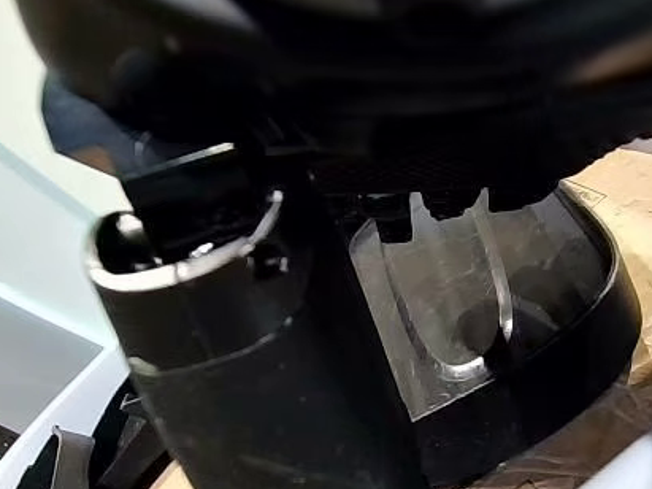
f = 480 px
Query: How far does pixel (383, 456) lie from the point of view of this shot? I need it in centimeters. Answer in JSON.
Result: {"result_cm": 7}
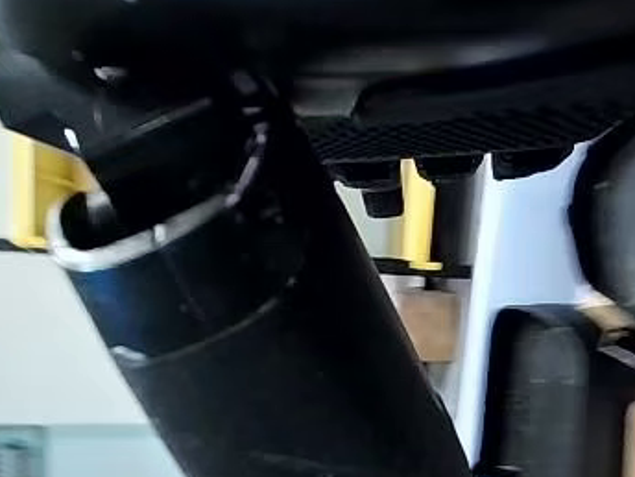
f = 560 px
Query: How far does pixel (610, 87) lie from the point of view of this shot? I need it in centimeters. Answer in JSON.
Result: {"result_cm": 6}
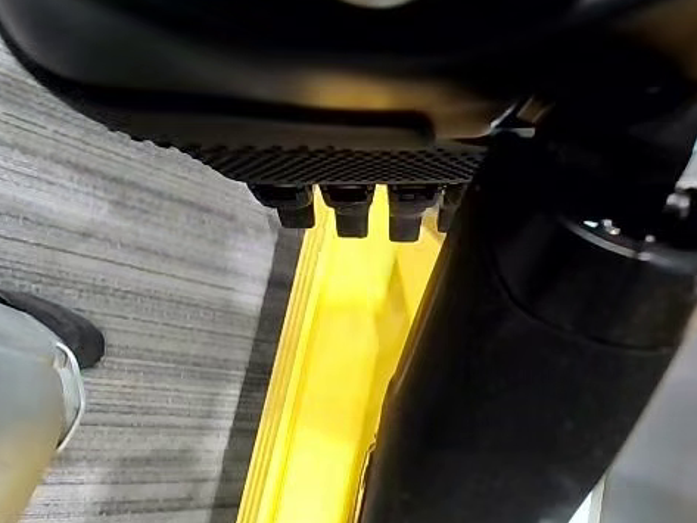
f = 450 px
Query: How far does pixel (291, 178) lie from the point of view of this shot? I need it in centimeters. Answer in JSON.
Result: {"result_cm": 9}
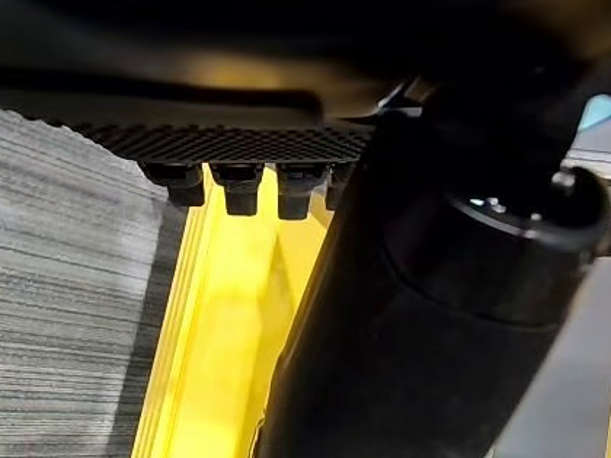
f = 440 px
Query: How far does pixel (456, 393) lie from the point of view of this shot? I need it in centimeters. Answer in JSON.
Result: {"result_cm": 7}
